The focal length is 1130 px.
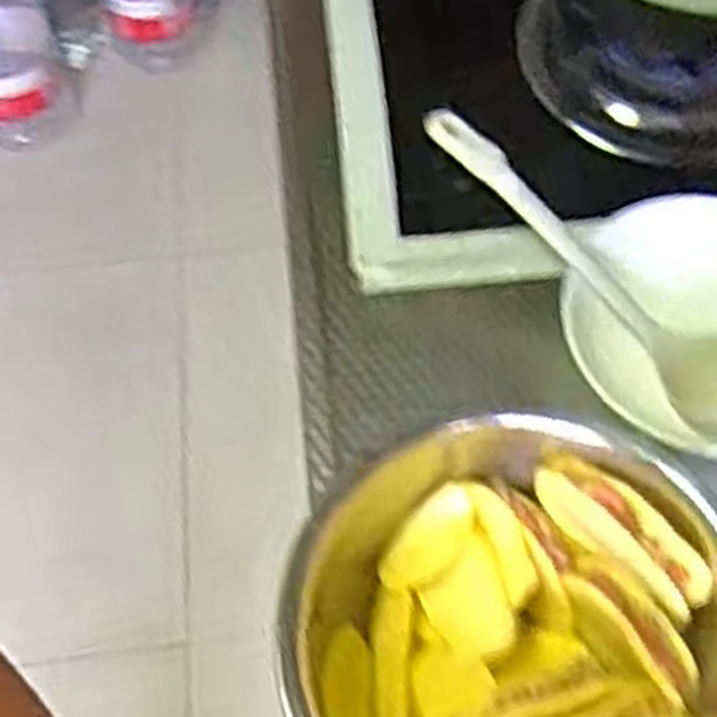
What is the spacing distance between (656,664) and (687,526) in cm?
7.3

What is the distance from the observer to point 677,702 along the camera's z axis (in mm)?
563

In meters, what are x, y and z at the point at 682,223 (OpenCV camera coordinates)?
(0.210, -0.087, 0.711)

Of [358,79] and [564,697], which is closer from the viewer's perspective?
[564,697]

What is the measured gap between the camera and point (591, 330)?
0.668m

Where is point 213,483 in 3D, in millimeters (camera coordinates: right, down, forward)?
(-199, 173, 1604)

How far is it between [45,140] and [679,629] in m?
1.624

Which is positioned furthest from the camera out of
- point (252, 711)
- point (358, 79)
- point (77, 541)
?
point (77, 541)

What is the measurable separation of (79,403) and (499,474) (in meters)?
1.264

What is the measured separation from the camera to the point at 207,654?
1.416 meters

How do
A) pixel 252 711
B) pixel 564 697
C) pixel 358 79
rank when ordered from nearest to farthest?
pixel 564 697, pixel 358 79, pixel 252 711

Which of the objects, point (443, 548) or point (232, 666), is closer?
point (443, 548)

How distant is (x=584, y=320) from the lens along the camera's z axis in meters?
0.673

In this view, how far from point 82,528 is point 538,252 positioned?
46.50 inches

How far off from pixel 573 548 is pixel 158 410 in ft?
4.039

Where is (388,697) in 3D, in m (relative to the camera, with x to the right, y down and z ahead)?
(0.016, 0.175, 0.593)

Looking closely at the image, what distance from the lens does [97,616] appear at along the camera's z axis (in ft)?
5.506

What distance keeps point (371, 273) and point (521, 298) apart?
0.331ft

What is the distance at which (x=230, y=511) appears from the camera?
1.565 m

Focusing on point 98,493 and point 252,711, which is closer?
point 252,711

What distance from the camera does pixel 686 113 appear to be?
81.5 cm

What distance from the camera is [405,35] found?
0.934 m

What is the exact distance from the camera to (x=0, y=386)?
179.8 centimetres
